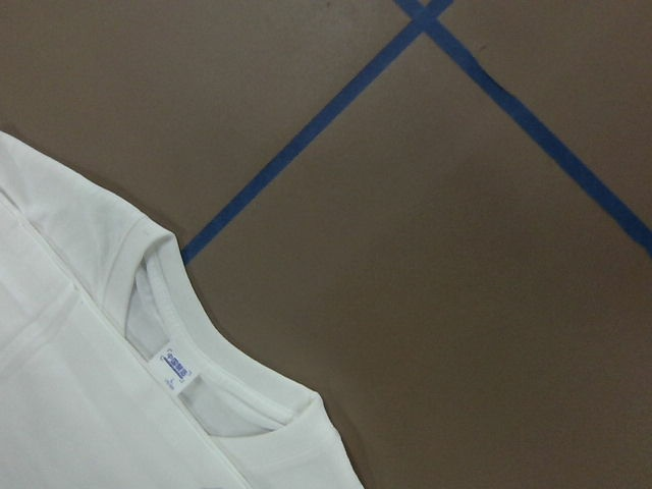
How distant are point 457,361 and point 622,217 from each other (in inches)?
4.70

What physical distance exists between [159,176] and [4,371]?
0.201 meters

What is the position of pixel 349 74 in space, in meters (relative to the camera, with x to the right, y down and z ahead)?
(0.014, -0.104, 0.293)

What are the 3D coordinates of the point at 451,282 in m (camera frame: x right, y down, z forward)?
(0.073, 0.023, 0.275)

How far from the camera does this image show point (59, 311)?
349 millimetres

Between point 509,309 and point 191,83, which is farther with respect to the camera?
point 191,83

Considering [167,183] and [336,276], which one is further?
[167,183]

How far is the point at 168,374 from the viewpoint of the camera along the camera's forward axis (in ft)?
1.057

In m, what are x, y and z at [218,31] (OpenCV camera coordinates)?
(-0.072, -0.141, 0.313)

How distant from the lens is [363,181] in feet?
0.948

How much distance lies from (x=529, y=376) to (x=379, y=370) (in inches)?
3.32

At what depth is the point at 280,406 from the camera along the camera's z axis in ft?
0.985

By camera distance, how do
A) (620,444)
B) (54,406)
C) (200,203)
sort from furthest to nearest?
(54,406)
(200,203)
(620,444)

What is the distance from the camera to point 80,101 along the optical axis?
0.344 metres

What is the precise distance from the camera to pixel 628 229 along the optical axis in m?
0.254

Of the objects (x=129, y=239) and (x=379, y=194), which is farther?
(x=129, y=239)

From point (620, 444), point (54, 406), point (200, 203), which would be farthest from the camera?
point (54, 406)

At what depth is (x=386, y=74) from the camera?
28.7cm

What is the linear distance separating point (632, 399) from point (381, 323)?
0.139 meters

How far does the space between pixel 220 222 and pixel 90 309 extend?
12.2 centimetres

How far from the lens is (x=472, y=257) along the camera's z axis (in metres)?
0.273

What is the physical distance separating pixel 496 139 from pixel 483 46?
0.055 metres

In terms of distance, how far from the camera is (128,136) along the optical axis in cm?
33.2
